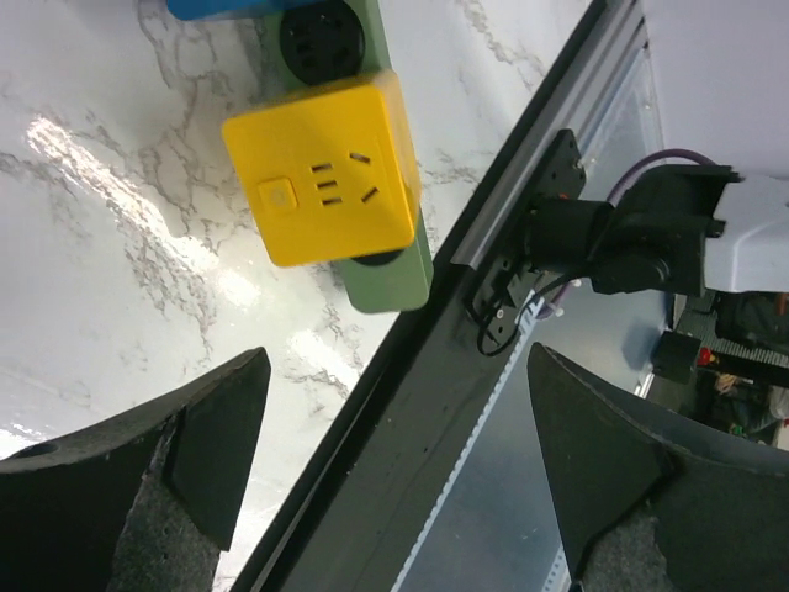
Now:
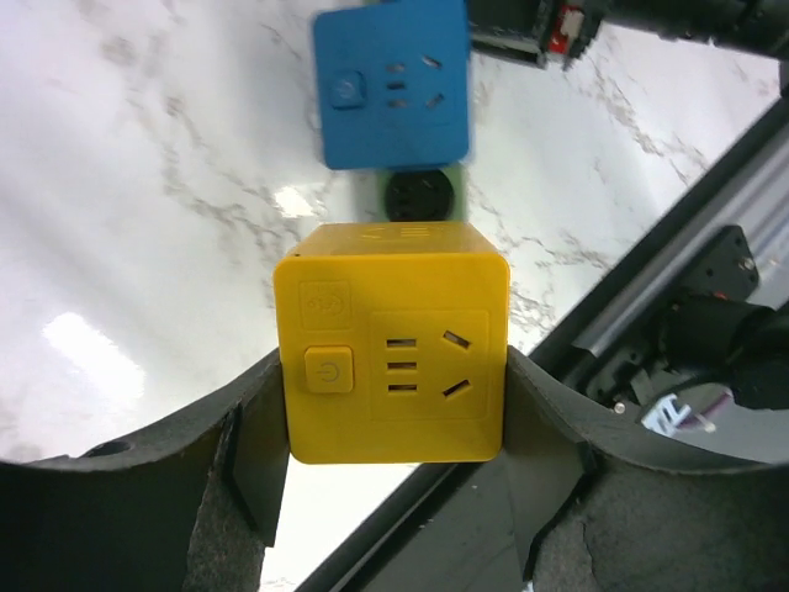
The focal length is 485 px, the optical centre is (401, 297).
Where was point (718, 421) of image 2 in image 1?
[564, 305]
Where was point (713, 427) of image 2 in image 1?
[562, 311]
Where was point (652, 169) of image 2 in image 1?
[504, 78]
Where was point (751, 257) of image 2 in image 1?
[580, 157]
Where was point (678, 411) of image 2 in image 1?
[537, 304]
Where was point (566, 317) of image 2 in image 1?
[447, 236]
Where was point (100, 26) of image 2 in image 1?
out of view
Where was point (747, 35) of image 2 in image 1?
moved
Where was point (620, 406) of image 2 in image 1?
[500, 311]
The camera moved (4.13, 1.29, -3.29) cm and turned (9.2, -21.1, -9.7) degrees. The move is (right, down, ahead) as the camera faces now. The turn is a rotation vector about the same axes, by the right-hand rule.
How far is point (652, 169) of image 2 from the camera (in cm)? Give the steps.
Same point in image 1: (504, 78)
Lens distortion: small
Without the rotation = (504, 78) rotated by (-9.2, 21.1, 9.7) degrees = (739, 176)
Disparity in x = 739 − 652 = 87 px
Pixels from centre = 739 − 401 = 338 px
Depth = (focal length × move right − pixels from centre × move ahead) / disparity = (485 × 4.13 − 338 × (-3.29)) / 87 = (2003.05 − (-1112.02)) / 87 = 3115.07 / 87 = 35.8 cm
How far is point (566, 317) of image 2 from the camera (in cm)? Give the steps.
Same point in image 1: (447, 236)
Lens distortion: small
Without the rotation = (447, 236) rotated by (-9.2, 21.1, 9.7) degrees = (646, 338)
Disparity in x = 646 − 566 = 80 px
Pixels from centre = 646 − 401 = 245 px
Depth = (focal length × move right − pixels from centre × move ahead) / disparity = (485 × 4.13 − 245 × (-3.29)) / 80 = (2003.05 − (-806.05)) / 80 = 2809.1 / 80 = 35.1 cm
